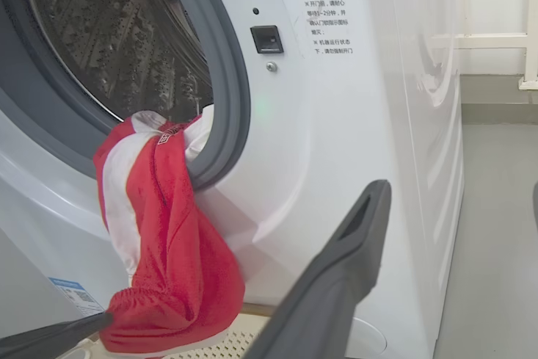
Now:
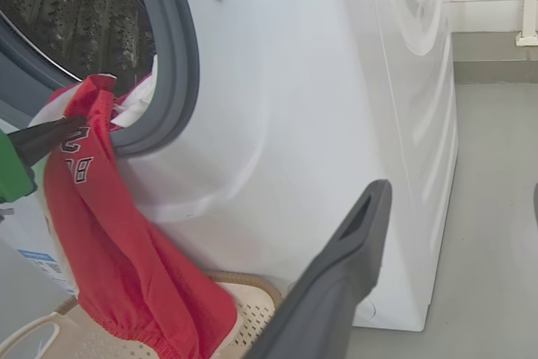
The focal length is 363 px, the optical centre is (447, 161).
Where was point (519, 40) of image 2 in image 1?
[521, 84]
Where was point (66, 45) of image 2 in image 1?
[110, 88]
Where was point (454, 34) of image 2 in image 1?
[461, 77]
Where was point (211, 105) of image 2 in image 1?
[255, 155]
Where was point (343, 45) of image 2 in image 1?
[379, 113]
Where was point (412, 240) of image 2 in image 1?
[424, 277]
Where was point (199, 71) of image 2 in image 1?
[248, 127]
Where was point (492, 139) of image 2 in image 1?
[496, 178]
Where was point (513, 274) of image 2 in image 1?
[516, 311]
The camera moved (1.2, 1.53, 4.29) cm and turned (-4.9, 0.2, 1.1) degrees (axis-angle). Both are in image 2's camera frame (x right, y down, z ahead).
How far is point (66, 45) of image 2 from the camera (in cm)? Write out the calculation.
Match in image 1: (110, 88)
Lens distortion: too large to triangulate
Estimated depth ≈ 48.3 cm
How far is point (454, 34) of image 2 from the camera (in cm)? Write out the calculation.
Match in image 1: (461, 77)
Lens distortion: small
With the camera's turn undone = (461, 77) rotated by (4.9, -0.2, -1.1) degrees = (458, 43)
Parallax in y = 43 − 34 = 9 px, too small to triangulate
Estimated depth ≈ 115.3 cm
